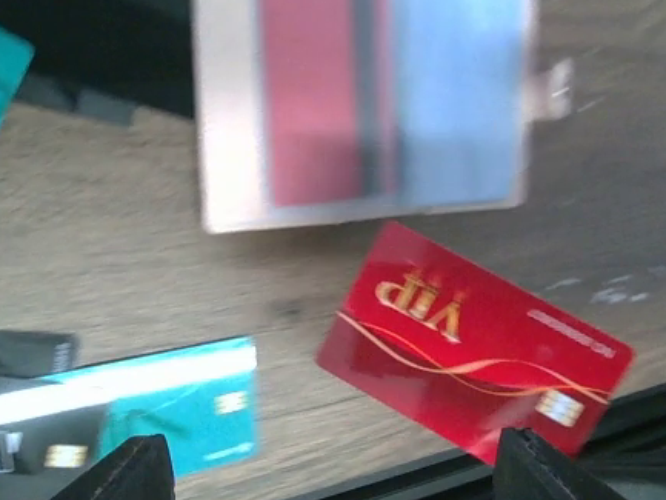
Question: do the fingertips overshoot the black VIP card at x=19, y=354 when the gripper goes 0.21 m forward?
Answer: yes

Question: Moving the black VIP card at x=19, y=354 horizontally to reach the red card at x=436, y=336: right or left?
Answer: right

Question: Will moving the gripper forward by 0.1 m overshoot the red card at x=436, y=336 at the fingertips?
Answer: yes

